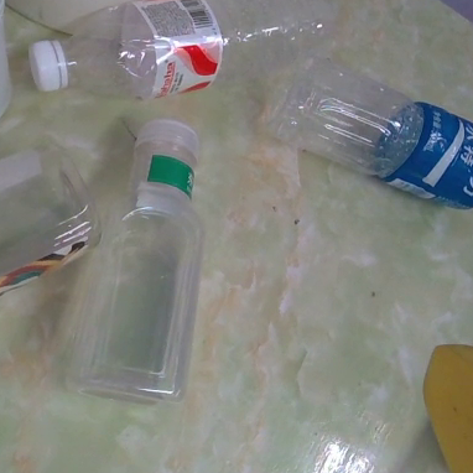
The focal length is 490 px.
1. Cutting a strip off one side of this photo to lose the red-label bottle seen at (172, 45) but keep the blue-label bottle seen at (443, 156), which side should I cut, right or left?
left
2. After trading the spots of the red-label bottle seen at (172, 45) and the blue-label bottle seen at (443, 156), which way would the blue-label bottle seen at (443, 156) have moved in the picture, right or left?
left
